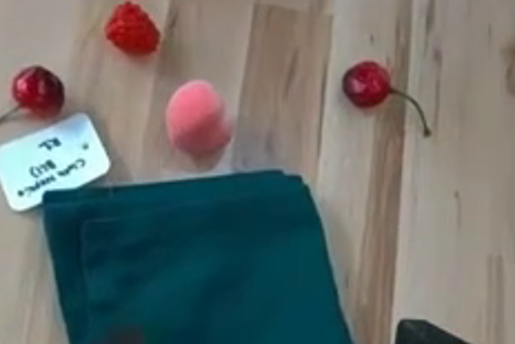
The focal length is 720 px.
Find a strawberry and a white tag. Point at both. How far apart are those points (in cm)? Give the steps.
Strawberry: at (134, 29), depth ≈ 34.9 cm
White tag: at (49, 160), depth ≈ 33.8 cm
Gap across the image ≈ 7.5 cm
Depth gap = 34.9 − 33.8 = 1.1 cm
Distance = √(gap across the image² + depth gap²) = √(7.5² + 1.1²) = 7.6 cm
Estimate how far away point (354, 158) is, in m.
0.368
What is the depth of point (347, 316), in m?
0.344
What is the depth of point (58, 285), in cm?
30.8
